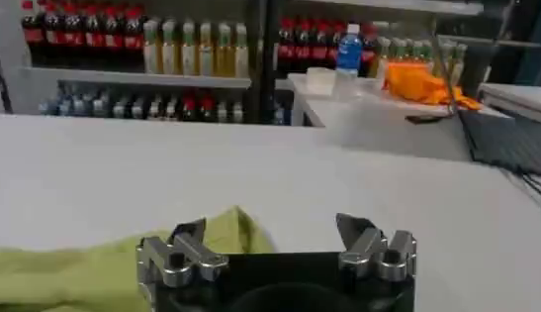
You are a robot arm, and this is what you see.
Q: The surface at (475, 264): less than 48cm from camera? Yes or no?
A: Yes.
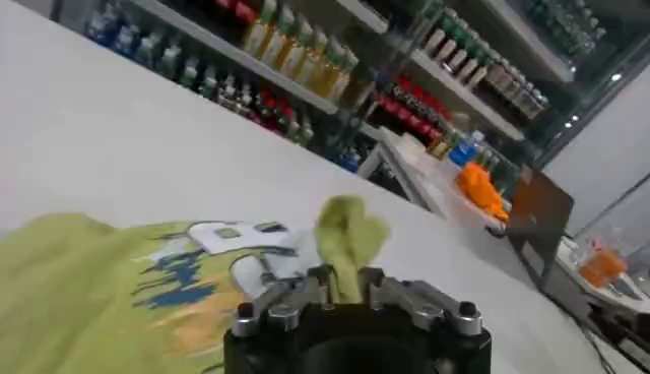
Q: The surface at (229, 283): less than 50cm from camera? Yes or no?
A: Yes.
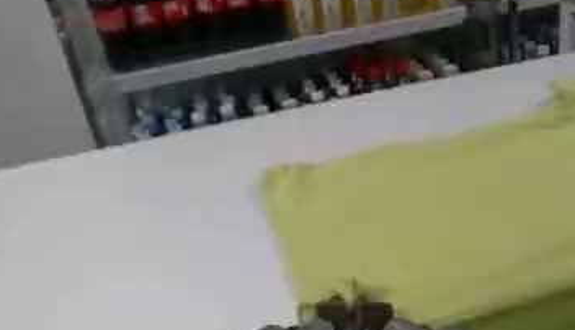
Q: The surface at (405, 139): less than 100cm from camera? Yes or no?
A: Yes.
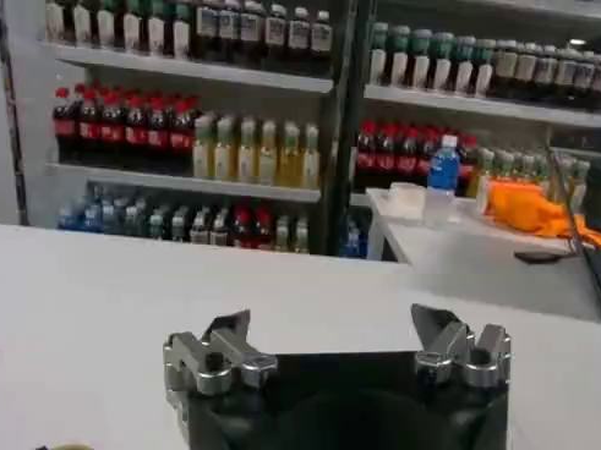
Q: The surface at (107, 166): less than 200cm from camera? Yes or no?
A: Yes.
